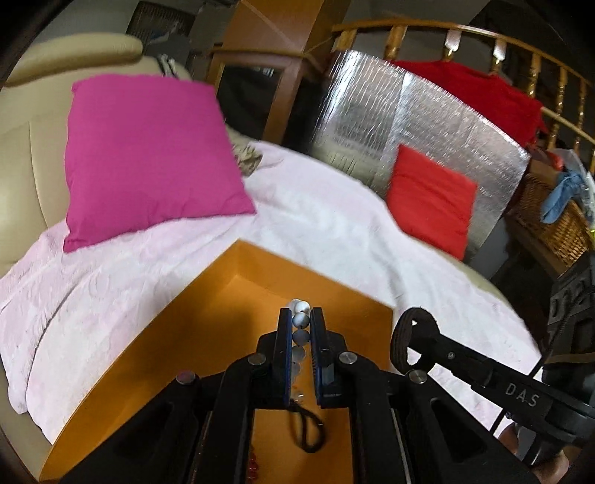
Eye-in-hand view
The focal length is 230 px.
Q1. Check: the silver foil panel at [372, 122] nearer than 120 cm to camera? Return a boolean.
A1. true

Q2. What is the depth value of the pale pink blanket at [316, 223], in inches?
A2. approx. 21.0 in

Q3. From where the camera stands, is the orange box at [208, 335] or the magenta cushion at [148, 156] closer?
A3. the orange box

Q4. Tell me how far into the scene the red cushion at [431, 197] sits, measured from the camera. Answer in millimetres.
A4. approx. 757 mm

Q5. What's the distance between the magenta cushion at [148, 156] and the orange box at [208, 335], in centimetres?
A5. approx. 29.7 cm

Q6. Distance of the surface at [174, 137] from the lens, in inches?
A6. approx. 12.9 in

